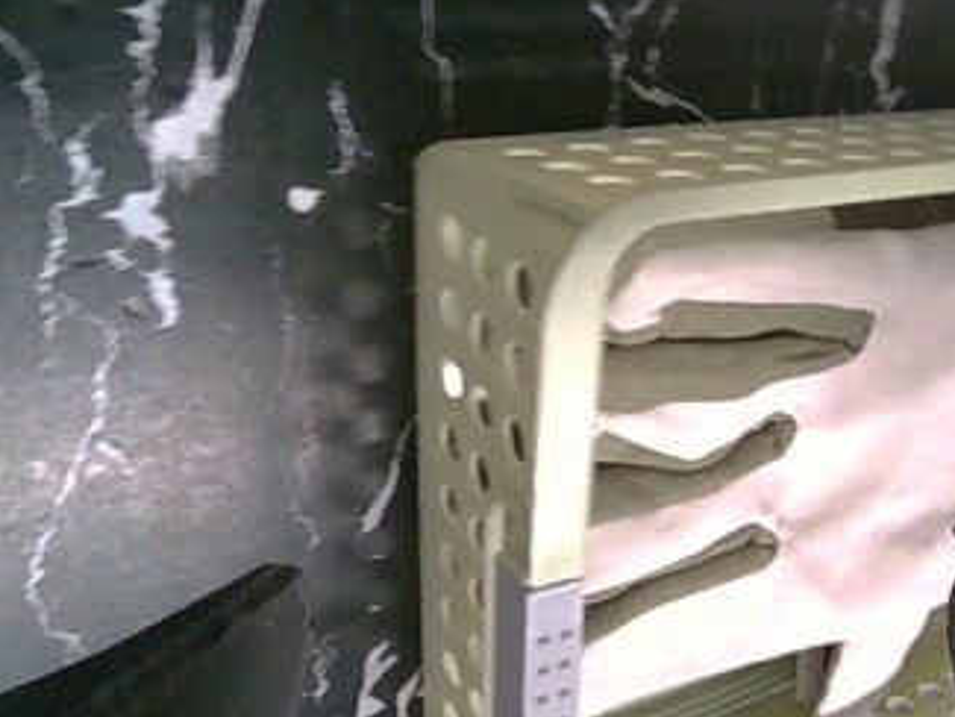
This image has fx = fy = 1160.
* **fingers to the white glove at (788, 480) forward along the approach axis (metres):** 0.108
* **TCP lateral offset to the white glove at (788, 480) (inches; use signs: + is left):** -1.6
